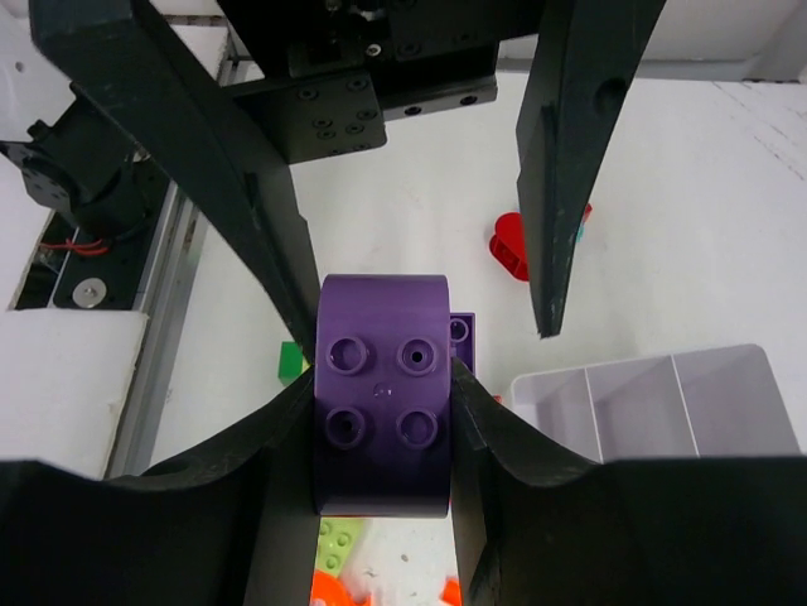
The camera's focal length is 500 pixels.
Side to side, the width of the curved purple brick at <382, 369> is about 0.031 metres.
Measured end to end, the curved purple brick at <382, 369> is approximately 0.058 metres.
